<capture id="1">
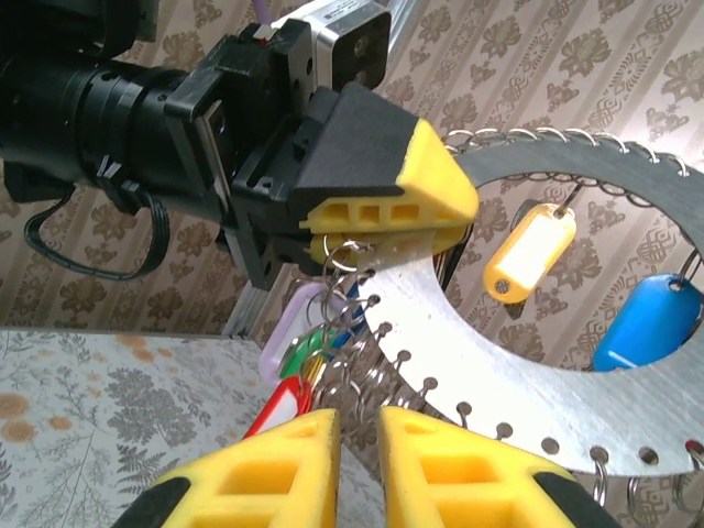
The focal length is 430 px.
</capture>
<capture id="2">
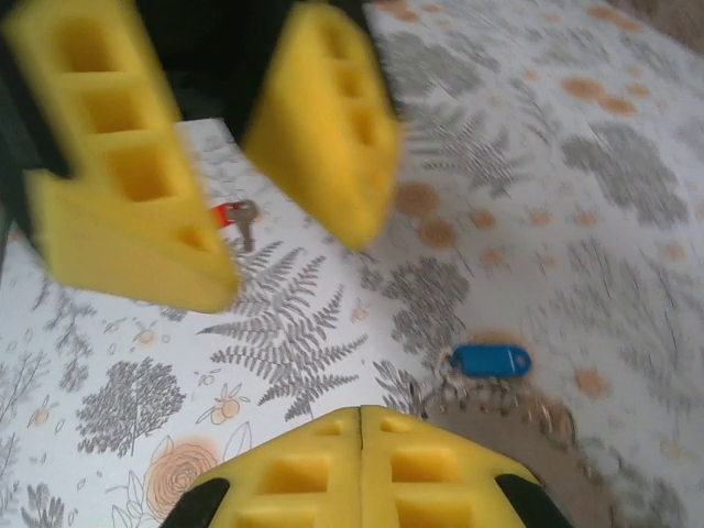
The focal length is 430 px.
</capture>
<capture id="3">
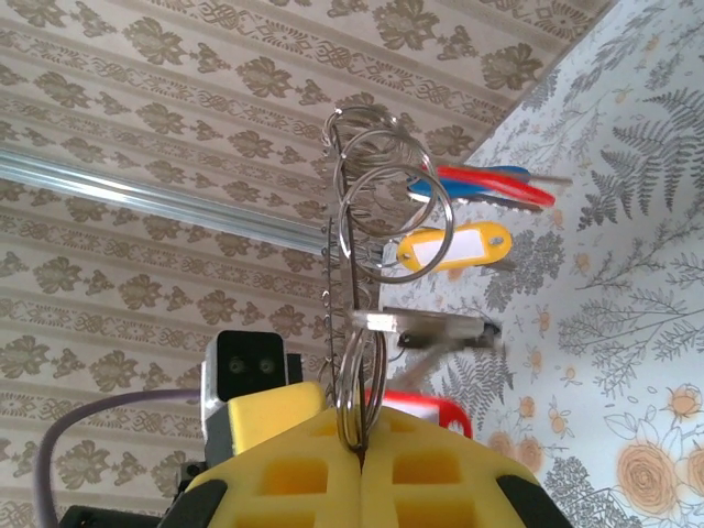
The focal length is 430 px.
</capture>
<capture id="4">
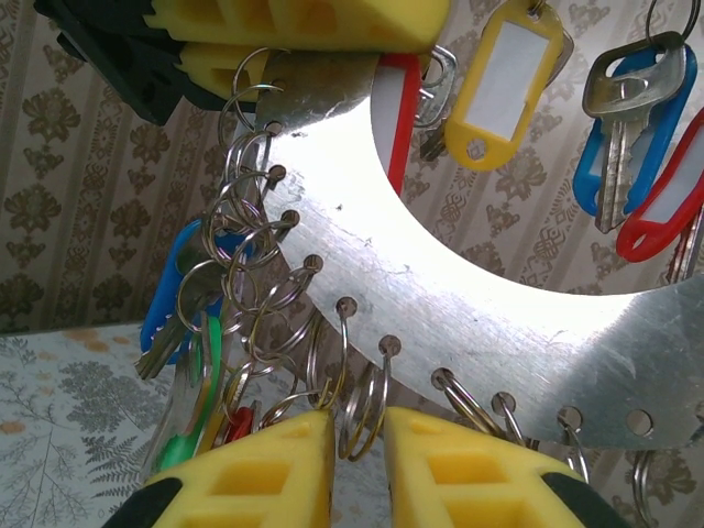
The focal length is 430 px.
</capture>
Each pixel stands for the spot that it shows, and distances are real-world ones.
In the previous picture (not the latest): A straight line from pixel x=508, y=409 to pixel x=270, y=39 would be 48.4 centimeters long.
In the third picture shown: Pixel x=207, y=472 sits 6.7 centimeters from the camera.
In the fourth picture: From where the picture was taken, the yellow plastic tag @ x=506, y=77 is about 11.6 centimeters away.
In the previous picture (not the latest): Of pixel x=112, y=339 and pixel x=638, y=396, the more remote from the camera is pixel x=112, y=339.
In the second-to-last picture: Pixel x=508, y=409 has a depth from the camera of 40.2 centimeters.
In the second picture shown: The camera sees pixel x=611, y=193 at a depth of 34.6 centimeters.
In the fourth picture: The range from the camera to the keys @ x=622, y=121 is 11.3 centimeters.
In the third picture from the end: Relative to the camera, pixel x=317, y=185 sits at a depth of 12.5 centimeters.
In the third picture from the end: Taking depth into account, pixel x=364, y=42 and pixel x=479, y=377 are 20.3 centimeters apart.
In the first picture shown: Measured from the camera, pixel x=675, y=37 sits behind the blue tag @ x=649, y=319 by 39.1 centimeters.
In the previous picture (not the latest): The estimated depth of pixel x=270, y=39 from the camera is 50.6 centimeters.
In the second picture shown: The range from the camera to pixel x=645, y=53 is 47.2 centimeters.
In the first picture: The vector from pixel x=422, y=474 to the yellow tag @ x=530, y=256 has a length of 13.4 centimeters.
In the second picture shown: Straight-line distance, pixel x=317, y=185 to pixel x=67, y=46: 6.6 centimeters.
